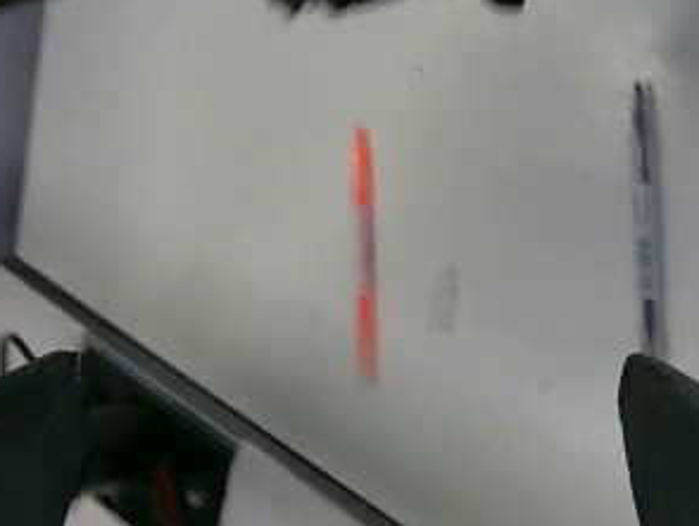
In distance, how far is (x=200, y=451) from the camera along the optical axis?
63.1 cm

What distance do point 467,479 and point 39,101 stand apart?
1.719 ft

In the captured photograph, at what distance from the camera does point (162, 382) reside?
0.665m

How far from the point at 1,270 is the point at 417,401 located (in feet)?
1.640

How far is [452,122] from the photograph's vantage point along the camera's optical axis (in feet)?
1.560

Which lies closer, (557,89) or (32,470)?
(32,470)

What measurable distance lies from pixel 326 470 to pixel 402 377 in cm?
8.7

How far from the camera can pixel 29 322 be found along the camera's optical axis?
81.0cm

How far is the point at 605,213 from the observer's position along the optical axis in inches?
16.25

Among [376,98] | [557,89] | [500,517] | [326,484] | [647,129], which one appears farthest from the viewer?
[326,484]

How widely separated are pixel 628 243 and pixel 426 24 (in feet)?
0.537

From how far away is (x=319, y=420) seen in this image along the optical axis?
0.555m

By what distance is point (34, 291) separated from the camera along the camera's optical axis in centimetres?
80.4

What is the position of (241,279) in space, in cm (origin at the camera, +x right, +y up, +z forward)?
(-6.9, -1.1, 60.6)

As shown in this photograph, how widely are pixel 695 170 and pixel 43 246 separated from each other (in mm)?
584

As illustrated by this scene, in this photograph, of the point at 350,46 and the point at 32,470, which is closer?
the point at 32,470

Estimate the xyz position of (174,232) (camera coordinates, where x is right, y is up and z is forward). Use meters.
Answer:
(-0.122, 0.022, 0.661)

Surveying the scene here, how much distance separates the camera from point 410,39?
0.495m

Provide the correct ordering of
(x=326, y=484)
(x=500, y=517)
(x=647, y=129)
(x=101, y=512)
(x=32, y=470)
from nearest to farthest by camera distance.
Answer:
(x=32, y=470) → (x=647, y=129) → (x=500, y=517) → (x=326, y=484) → (x=101, y=512)

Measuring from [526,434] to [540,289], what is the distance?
0.071 metres

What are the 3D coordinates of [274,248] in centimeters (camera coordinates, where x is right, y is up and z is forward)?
(-4.6, 0.9, 58.1)

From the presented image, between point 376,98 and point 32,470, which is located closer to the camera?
point 32,470

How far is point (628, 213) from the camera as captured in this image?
405 millimetres
